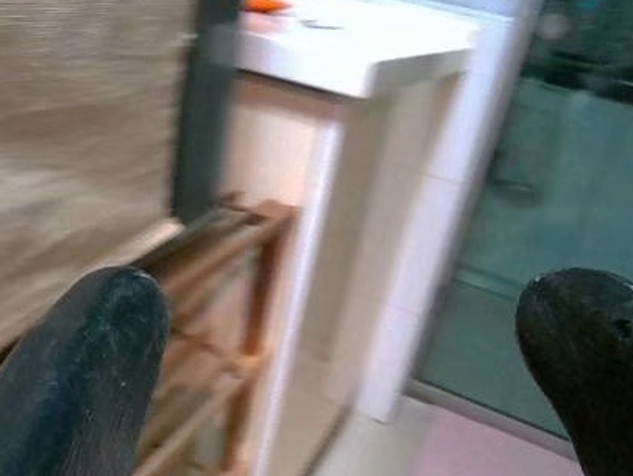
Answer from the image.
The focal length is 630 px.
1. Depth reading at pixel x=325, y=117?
63.0 centimeters
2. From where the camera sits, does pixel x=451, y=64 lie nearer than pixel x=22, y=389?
No
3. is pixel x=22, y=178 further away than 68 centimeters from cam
No
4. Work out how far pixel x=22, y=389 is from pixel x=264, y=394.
72.0 centimeters
